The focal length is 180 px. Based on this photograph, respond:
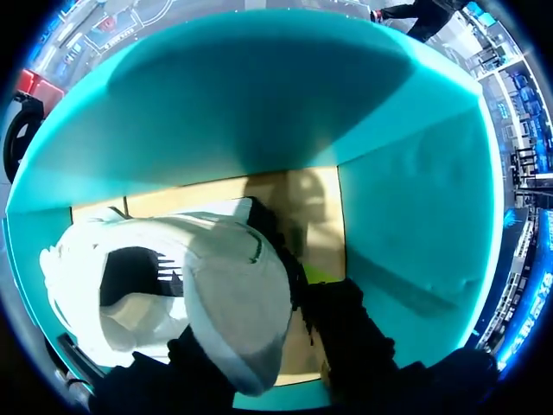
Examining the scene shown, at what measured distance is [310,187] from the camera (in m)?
0.15

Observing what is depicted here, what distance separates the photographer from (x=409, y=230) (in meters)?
0.07

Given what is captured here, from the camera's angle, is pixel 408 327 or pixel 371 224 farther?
pixel 371 224

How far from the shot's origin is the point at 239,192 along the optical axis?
0.486ft

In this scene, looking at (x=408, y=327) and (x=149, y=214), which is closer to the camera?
(x=408, y=327)

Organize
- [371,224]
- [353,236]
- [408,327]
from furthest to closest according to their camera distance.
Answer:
[353,236]
[371,224]
[408,327]

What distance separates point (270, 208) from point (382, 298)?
0.11m

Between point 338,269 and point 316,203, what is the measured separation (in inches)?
2.63

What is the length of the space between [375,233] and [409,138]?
0.07 meters

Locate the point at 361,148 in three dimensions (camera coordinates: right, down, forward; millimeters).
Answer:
(46, -29, 94)

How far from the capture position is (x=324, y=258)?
0.513 feet

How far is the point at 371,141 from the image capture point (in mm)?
79

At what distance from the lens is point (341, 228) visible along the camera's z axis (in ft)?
0.52

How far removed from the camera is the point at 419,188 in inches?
2.55

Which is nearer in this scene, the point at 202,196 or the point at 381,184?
the point at 381,184

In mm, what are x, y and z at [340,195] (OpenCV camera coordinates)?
(53, -3, 156)

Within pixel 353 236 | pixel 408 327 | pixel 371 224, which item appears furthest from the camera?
pixel 353 236

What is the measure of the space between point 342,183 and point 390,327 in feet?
0.40

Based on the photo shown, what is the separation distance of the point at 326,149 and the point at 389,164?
0.119ft

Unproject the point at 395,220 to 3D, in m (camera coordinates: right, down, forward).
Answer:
(0.063, 0.012, 0.086)

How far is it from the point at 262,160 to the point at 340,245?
107mm

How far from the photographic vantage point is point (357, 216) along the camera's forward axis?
0.13 m

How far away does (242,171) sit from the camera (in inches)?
5.13
